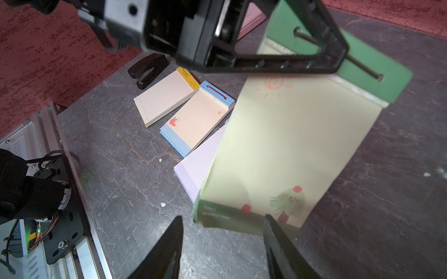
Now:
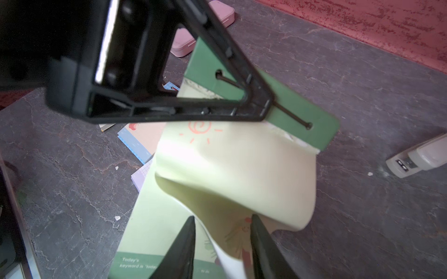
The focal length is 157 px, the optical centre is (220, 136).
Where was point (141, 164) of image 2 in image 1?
[182, 157]
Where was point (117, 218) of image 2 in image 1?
[163, 205]
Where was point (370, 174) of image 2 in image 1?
[427, 174]
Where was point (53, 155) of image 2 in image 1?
[107, 148]
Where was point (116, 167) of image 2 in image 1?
[160, 160]
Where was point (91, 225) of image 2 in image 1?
[141, 210]
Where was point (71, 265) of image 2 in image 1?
[126, 243]
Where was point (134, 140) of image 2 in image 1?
[175, 135]
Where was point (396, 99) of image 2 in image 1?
out of view
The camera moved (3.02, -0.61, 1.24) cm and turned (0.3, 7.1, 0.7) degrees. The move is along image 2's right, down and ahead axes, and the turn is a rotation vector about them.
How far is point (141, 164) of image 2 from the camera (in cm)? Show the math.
Match in image 1: (182, 157)
Lens distortion: small
Without the rotation = (182, 157) rotated by (-0.3, -7.1, -0.7) degrees = (161, 159)
Shift in x = 161 - 141 = 20 px
Pixels from centre = 161 - 220 = -59 px
Depth = (focal length * move right - pixels from centre * move ahead) / shift = (157 * 3.02 - (-59) * 1.24) / 20 = (474.14 - (-73.16)) / 20 = 547.3 / 20 = 27.4 cm
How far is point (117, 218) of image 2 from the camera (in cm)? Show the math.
Match in image 1: (163, 205)
Lens distortion: small, but non-square pixels can throw off triangulation
Estimated depth ≈ 24.6 cm
